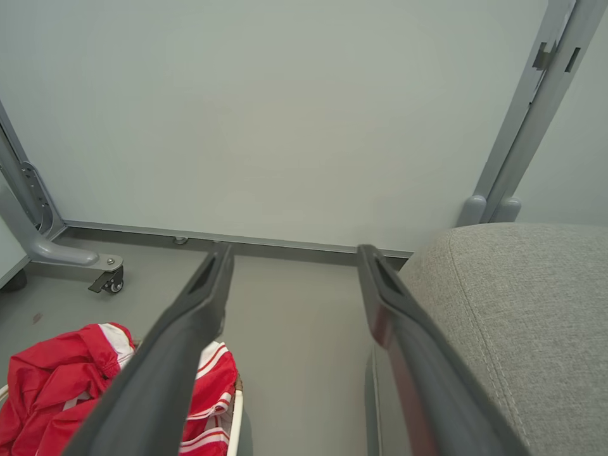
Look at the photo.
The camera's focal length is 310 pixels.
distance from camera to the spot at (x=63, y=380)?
Around 35.3 cm.
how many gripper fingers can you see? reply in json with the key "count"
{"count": 2}
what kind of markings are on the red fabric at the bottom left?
it has white stripes on it.
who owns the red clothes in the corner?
i can't tell who owns them from the photo.
